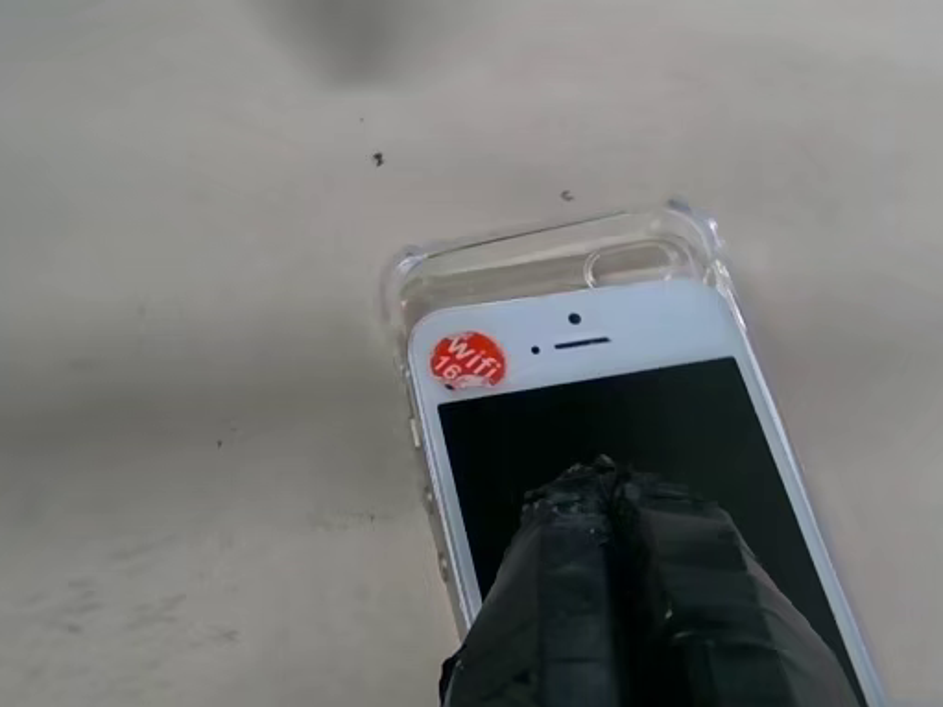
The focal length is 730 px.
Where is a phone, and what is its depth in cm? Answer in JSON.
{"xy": [637, 373], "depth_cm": 12.4}
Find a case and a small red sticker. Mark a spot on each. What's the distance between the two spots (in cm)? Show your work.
Case: pixel (670, 240), depth ≈ 13.9 cm
Small red sticker: pixel (469, 359), depth ≈ 12.0 cm
Difference in the image plane ≈ 4.4 cm
Depth difference = 13.9 - 12.0 = 1.9 cm
Straight-line distance = sqrt(difference in the image plane^2 + depth difference^2) = sqrt(4.4^2 + 1.9^2) = 4.8 cm
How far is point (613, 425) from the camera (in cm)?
12.0
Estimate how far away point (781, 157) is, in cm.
14.8
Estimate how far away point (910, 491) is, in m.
0.127
